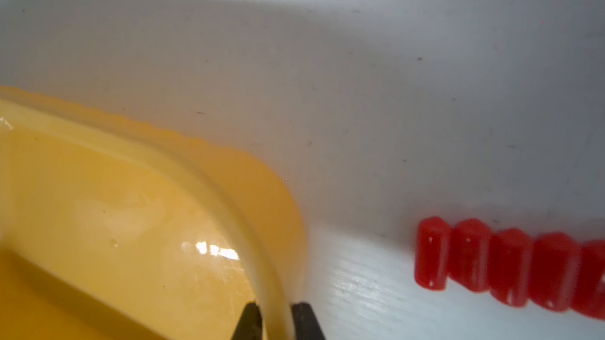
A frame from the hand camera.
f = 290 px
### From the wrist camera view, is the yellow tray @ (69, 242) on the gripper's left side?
yes

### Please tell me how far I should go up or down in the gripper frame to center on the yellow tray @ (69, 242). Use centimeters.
Shift 4 cm down.

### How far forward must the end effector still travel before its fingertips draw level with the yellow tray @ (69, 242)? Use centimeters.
8 cm or so.

